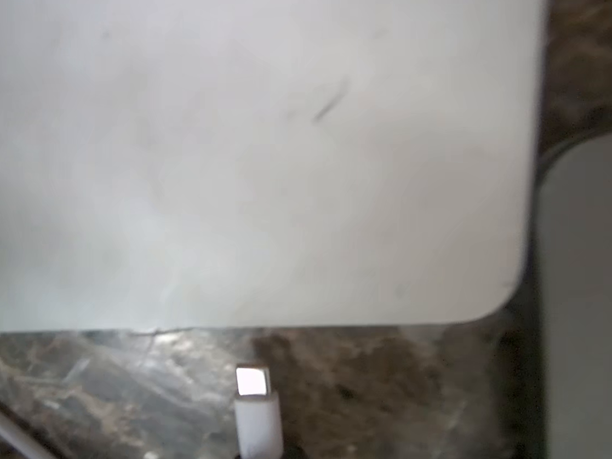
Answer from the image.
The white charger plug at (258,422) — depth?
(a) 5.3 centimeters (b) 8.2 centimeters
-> b
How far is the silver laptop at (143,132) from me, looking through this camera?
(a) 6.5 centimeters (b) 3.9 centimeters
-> a
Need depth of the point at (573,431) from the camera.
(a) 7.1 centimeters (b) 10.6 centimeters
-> a
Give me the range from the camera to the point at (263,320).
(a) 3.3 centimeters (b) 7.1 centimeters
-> b
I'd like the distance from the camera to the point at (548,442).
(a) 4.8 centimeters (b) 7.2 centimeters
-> b
